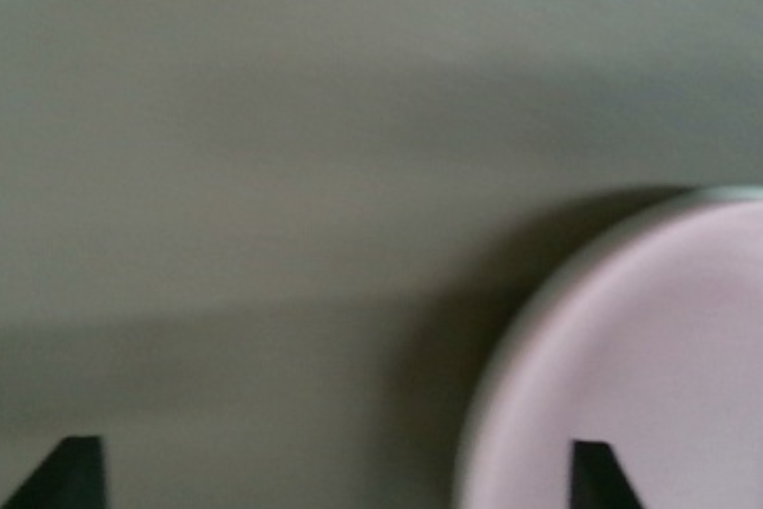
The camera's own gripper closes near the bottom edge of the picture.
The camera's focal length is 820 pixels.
How far is the pink plate @ (740, 336) from my fingertips (millimetres)? A rough figure will do. Just the number. 187
